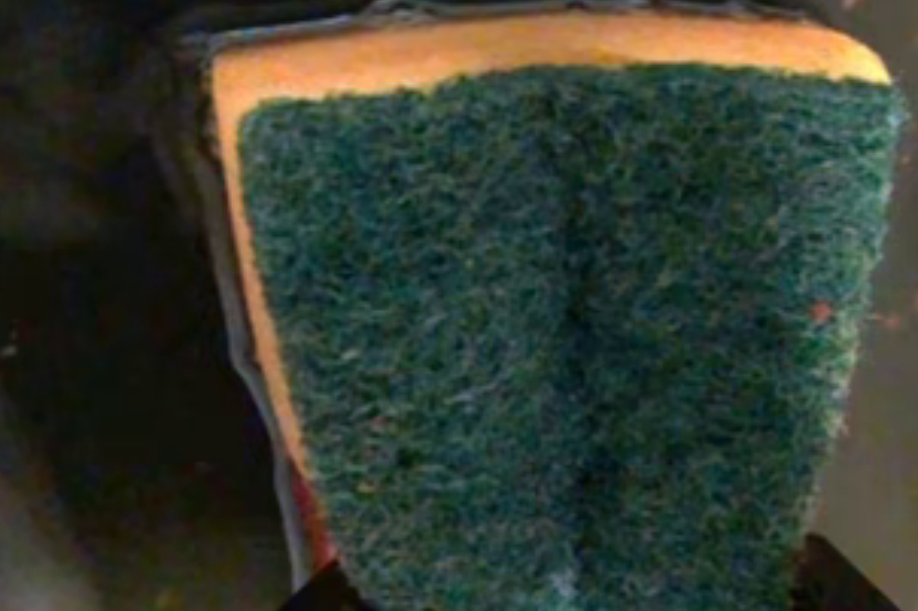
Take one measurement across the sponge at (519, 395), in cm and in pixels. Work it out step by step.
Real size: about 4.5 cm
Edge pixels: (271, 393), (840, 398)
Size in pixels = sqrt((840 - 271)^2 + (398 - 393)^2) = 569 px
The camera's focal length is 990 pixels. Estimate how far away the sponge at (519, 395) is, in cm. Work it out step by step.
Distance = focal length * real size / size in pixels = 990 * 4.5 / 569 = 7.8 cm
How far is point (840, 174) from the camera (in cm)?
7.7
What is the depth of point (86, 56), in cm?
8.7
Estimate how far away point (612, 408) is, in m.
0.080
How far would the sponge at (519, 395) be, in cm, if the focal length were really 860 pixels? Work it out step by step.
Distance = focal length * real size / size in pixels = 860 * 4.5 / 569 = 6.8 cm
